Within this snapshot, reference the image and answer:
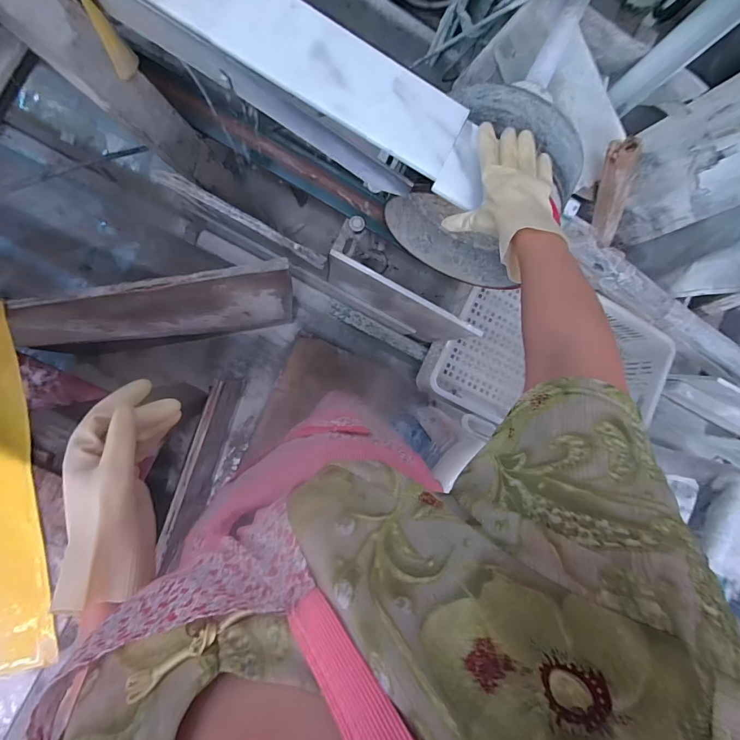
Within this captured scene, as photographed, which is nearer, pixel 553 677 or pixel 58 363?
pixel 553 677

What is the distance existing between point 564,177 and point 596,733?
2.086 feet

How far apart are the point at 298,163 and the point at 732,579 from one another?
39.99 inches

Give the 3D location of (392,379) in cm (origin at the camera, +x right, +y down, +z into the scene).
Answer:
(7.1, 2.9, 129.5)

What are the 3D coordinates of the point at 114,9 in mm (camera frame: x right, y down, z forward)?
(-302, -426, 475)

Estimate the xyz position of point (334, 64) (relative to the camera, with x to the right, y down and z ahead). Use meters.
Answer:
(-0.042, -0.364, 0.480)

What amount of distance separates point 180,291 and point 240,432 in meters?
0.668

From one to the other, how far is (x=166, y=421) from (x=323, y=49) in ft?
1.516

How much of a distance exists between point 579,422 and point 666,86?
0.930 metres

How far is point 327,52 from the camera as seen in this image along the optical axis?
1.568 ft

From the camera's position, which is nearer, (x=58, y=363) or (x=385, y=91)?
(x=385, y=91)

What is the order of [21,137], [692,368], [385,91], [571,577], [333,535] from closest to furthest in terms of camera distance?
1. [571,577]
2. [333,535]
3. [385,91]
4. [21,137]
5. [692,368]

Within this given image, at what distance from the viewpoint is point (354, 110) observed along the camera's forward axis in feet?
1.620

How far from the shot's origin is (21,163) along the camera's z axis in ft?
3.573

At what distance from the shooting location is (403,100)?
49.8 cm

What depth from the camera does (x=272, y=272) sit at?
63.4 cm

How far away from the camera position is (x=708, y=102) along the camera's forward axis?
102.1 cm

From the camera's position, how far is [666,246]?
122.8 cm

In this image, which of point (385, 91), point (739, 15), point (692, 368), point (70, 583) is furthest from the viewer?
point (692, 368)

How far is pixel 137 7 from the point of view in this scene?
1.514 ft

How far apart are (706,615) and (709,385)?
1.156 metres

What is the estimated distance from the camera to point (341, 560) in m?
0.190

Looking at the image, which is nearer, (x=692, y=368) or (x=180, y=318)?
(x=180, y=318)
